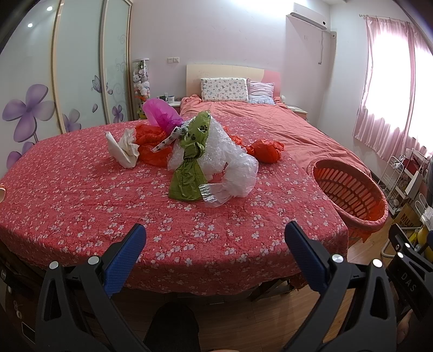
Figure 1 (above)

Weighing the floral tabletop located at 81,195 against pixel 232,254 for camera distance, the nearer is pixel 232,254.
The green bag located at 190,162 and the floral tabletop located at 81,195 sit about 0.226 meters from each other.
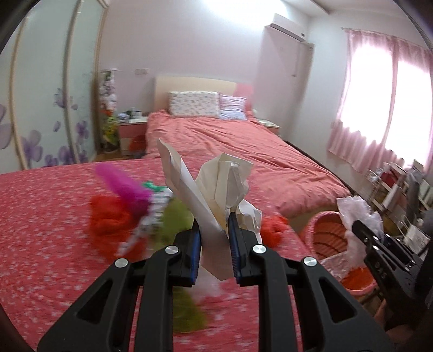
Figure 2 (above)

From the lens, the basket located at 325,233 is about 0.422 meters away.
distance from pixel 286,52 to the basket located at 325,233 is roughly 3.111 meters
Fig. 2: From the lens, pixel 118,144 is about 2.021 meters away.
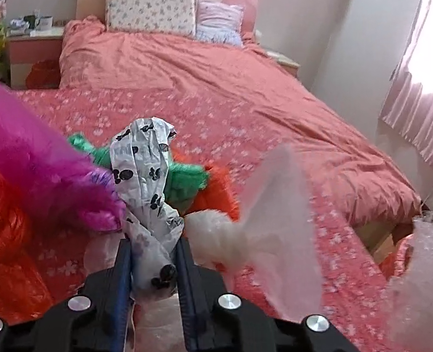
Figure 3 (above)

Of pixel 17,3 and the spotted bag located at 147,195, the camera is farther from pixel 17,3.
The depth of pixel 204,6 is 2.005 meters.
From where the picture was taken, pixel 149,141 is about 0.147 meters away.
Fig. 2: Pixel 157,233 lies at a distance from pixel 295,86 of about 3.411 meters.
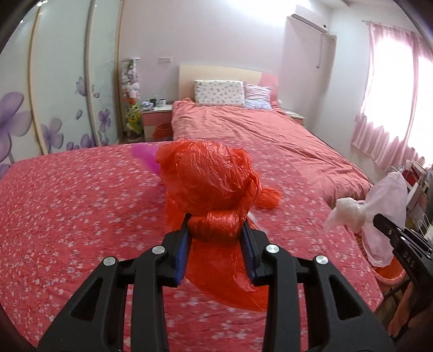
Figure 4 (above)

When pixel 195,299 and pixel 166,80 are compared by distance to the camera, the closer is pixel 195,299.
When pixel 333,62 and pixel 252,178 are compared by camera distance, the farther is pixel 333,62.
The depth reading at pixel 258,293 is 0.101 meters.
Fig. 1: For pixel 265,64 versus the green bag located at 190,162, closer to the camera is the green bag located at 190,162.
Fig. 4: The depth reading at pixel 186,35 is 1.628 meters.
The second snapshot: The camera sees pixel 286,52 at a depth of 2.173 meters.
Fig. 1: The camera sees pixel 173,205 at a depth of 0.250 meters.
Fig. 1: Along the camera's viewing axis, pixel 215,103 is 2.032 meters out.
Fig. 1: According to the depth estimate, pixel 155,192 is 0.271 meters from the camera.
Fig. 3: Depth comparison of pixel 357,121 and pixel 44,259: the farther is pixel 357,121.
